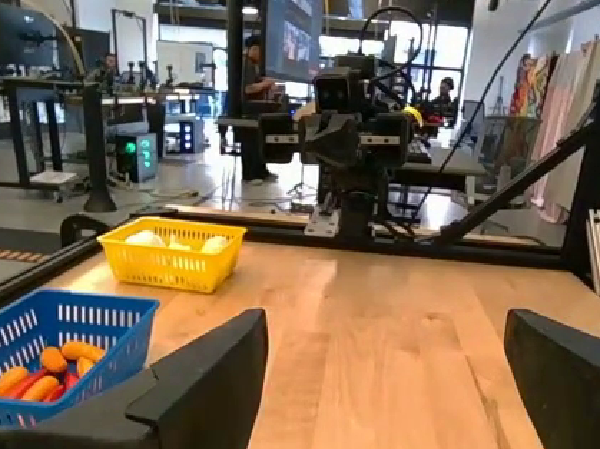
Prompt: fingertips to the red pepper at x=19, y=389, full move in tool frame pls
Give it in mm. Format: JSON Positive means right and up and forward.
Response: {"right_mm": -256, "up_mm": -155, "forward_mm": 192}

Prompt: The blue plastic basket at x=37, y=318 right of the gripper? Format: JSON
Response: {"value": false}

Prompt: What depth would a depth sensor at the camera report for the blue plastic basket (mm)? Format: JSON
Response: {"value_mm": 398}

